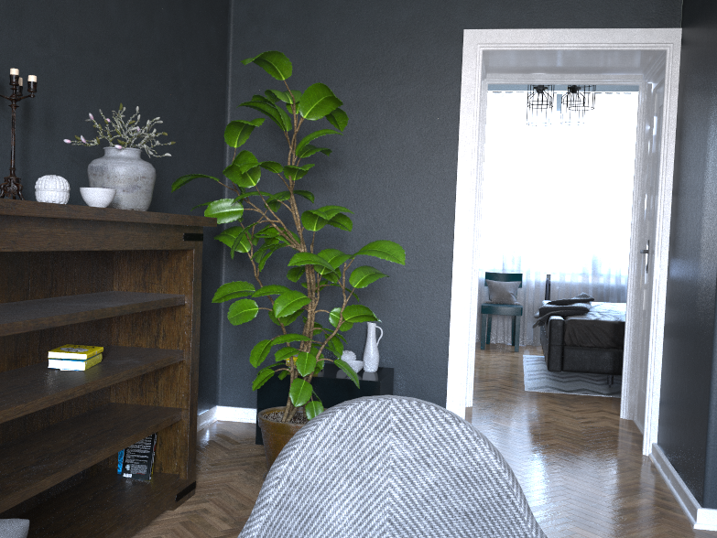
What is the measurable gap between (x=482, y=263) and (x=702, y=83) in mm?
5381

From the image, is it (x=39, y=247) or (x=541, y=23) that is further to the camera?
(x=541, y=23)

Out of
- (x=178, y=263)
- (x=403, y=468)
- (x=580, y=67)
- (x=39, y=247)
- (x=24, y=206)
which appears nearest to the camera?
(x=403, y=468)

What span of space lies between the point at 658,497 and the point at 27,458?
265cm

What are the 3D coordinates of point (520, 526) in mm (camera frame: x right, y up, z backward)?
(279, -444, -1389)

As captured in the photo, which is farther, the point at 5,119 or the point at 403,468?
the point at 5,119

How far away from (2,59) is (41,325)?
0.99m

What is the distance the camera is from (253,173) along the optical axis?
3515mm

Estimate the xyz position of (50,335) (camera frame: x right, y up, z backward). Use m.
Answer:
(-1.13, -0.24, -2.99)

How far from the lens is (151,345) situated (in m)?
3.41

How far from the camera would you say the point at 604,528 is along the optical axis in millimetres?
3193

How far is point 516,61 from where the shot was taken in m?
4.98

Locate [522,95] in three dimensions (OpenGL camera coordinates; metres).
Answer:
(1.79, 1.90, -8.89)

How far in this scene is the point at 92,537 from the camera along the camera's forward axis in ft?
8.76

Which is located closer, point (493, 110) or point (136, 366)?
point (136, 366)

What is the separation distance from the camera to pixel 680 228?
3998 mm

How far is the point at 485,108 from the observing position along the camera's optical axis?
5.41 metres

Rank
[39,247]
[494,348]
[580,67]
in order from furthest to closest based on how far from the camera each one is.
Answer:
[494,348] > [580,67] > [39,247]

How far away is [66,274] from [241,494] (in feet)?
3.86

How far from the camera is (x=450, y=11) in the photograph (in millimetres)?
4511

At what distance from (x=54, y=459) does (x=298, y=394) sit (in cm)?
110

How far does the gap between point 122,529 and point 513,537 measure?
181 centimetres

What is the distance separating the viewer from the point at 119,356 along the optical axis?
124 inches
